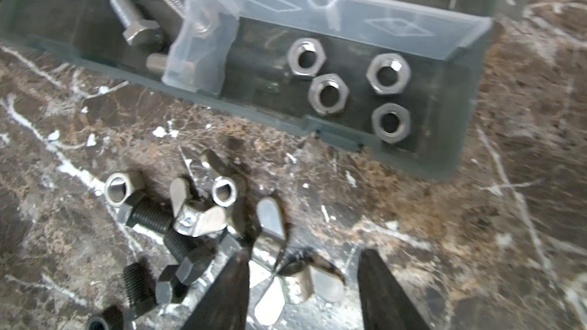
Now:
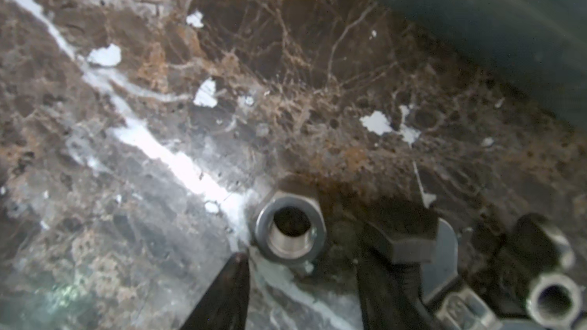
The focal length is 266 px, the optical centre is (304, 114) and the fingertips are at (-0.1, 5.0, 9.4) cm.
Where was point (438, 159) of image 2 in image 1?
[188, 141]
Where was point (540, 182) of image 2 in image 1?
[236, 138]
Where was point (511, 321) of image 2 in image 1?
[209, 210]
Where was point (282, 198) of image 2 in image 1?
[114, 177]
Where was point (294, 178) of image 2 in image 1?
[129, 169]
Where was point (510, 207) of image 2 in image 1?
[226, 155]
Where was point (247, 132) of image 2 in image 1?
[108, 152]
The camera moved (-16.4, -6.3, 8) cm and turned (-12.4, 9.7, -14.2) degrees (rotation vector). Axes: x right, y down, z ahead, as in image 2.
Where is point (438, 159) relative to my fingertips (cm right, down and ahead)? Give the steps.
Match in image 1: (188, 141)
Lens distortion: small
With the camera's turn undone = (188, 141) rotated by (12.4, -9.7, 14.2) degrees = (132, 45)
Disparity in x = 132 − 438 = -306 px
Pixels from centre = 132 − 304 = -172 px
Depth = (focal length × move right − pixels from centre × move ahead) / disparity = (266 × (-16.4) − (-172) × 8) / (-306) = (-4362.4 − (-1376)) / (-306) = -2986.4 / (-306) = 9.8 cm
Right of the camera = (x − centre x) × depth / focal length = (438 − 304) × 9.8 / 266 = 4.9 cm
Down from the camera = (y − centre y) × depth / focal length = (159 − 114) × 9.8 / 266 = 1.7 cm
Offset = (right, down, depth) − fingertips = (4.9, 1.7, 9.8) − (-0.1, 5.0, 9.4) = (5.0, -3.3, 0.4) cm
Is that point where the fingertips would close? no
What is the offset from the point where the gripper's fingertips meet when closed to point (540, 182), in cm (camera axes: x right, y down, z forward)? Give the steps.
Match in image 1: (236, 138)
Lens distortion: small
With the camera's turn undone = (236, 138) rotated by (12.4, -9.7, 14.2) degrees = (188, 56)
Disparity in x = 188 − 540 = -352 px
Pixels from centre = 188 − 304 = -116 px
Depth = (focal length × move right − pixels from centre × move ahead) / disparity = (266 × (-16.4) − (-116) × 8) / (-352) = (-4362.4 − (-928)) / (-352) = -3434.4 / (-352) = 9.8 cm
Right of the camera ≈ 8.8 cm
Down from the camera ≈ 2.3 cm
Offset = (right, down, depth) − fingertips = (8.8, 2.3, 9.8) − (-0.1, 5.0, 9.4) = (8.9, -2.7, 0.4) cm
Is that point where the fingertips would close? no
